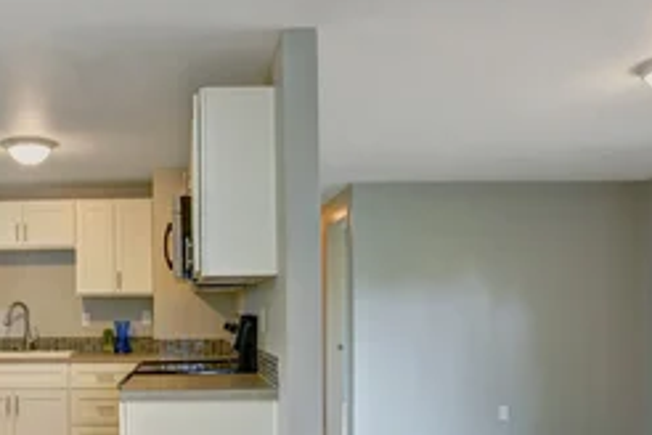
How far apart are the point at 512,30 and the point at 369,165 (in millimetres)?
2551

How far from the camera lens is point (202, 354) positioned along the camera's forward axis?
18.6 feet

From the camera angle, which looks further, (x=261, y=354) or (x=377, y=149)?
(x=377, y=149)

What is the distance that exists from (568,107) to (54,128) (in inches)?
111

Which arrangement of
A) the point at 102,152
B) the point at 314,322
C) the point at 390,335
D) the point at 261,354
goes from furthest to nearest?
the point at 390,335, the point at 102,152, the point at 261,354, the point at 314,322

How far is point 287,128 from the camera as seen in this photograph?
297 centimetres

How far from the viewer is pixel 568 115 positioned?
15.3 feet

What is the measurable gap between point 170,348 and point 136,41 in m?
3.21

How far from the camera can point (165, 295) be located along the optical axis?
5.51 m

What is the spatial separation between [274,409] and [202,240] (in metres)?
0.76

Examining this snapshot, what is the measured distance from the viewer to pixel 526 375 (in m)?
6.51

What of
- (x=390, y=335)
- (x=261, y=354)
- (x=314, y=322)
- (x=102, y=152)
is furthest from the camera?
(x=390, y=335)

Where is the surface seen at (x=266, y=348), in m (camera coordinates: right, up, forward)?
(-0.29, -0.62, 3.48)

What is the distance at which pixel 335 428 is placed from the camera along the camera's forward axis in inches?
276

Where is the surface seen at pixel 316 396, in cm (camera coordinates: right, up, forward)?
(-4, -69, 284)

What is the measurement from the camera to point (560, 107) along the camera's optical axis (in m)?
4.50

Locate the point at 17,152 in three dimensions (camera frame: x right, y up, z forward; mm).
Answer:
(-1865, 409, 4294)

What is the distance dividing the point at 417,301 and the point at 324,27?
3.70 meters

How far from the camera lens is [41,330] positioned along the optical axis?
5788 mm

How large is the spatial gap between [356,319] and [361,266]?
1.45 ft

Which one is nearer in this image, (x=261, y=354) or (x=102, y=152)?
(x=261, y=354)

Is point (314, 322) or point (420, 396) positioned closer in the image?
point (314, 322)

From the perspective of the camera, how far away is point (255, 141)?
3161mm
